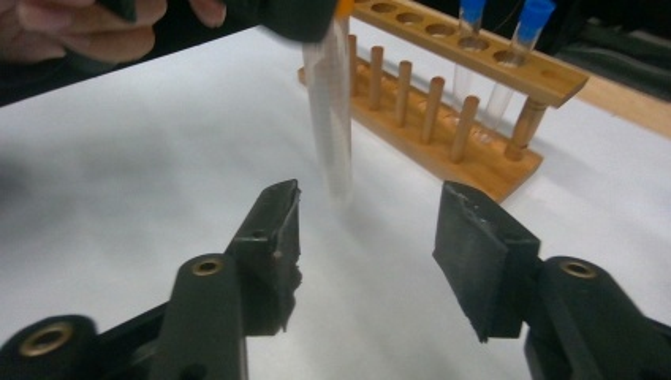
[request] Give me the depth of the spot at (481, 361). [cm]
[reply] It's roughly 18.8 cm from the lens.
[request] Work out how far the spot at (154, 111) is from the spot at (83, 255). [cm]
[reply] Looks like 16.8 cm.
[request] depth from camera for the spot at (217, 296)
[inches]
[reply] Estimated at 2.4 in.
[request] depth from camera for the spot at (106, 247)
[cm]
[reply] Its depth is about 24.2 cm.
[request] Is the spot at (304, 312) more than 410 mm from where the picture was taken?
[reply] Nope.
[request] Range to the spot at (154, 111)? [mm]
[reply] 348 mm or so.
